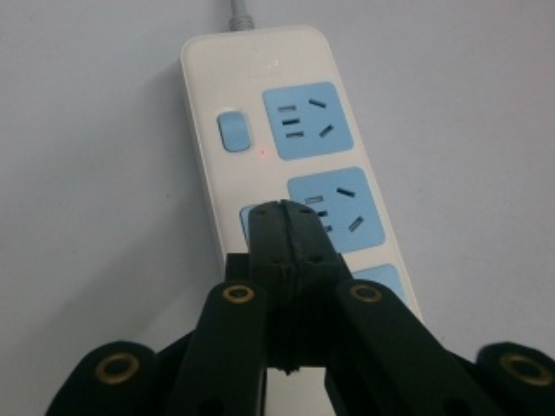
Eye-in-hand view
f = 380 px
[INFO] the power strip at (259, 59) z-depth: 167 mm
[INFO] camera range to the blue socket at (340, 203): 156 mm
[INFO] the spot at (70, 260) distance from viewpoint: 154 mm
